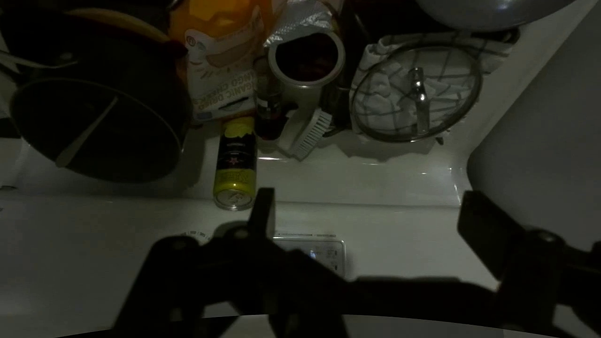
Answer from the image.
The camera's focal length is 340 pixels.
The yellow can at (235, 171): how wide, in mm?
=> The yellow can at (235, 171): about 55 millimeters.
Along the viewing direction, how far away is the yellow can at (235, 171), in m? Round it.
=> That's 0.46 meters.
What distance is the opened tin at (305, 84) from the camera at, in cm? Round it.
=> Looks like 41 centimeters.
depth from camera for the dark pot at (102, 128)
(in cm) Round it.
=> 42 centimeters, roughly.
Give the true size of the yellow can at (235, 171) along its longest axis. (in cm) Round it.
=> Approximately 14 centimeters.
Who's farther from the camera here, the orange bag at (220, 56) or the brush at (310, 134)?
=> the brush
